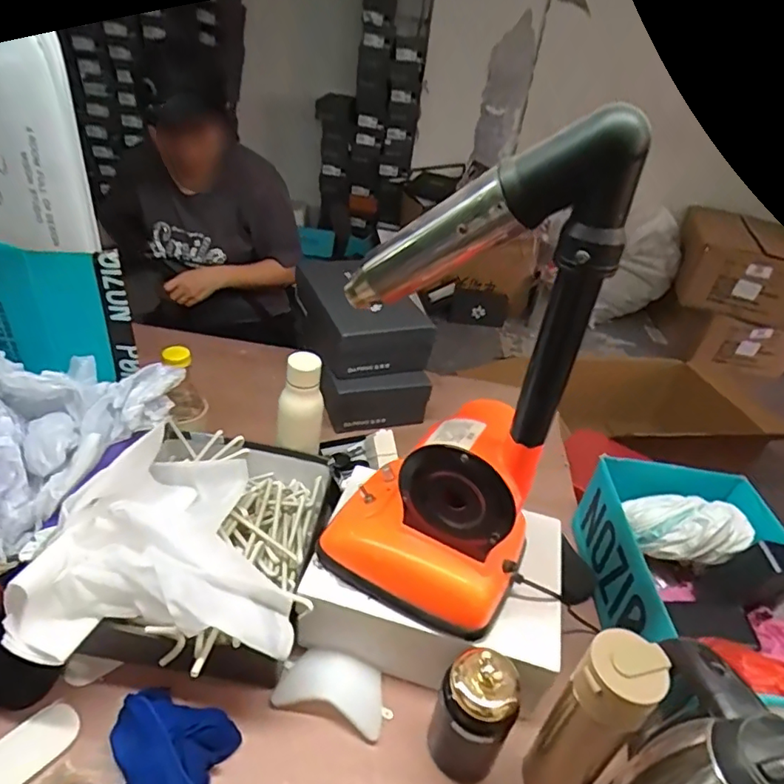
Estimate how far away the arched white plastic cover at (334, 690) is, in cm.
64.3
